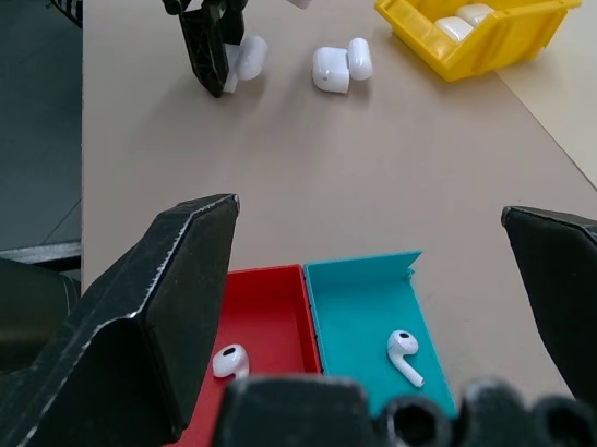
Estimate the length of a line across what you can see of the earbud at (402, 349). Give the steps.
Actual size ≈ 2.5 cm
Opposite edges: (400, 331), (407, 379)
Size in the image = √((407 - 400)² + (379 - 331)²) = 49 px
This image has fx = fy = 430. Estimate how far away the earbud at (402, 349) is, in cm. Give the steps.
Distance = focal length × actual size / size in the image = 430 × 2.5 / 49 = 21.9 cm
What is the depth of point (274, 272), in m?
0.225
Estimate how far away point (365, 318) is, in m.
0.249
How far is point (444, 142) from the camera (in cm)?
36.7
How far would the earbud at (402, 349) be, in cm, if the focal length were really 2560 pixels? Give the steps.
Distance = focal length × actual size / size in the image = 2560 × 2.5 / 49 = 130.6 cm
